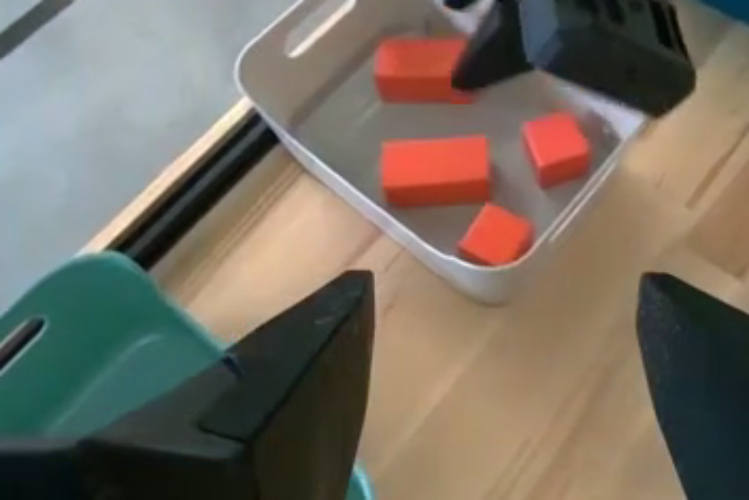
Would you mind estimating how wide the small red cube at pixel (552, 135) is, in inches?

Best guess: 1.3 inches.

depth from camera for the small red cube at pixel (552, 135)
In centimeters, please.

About 39.1 centimeters from the camera.

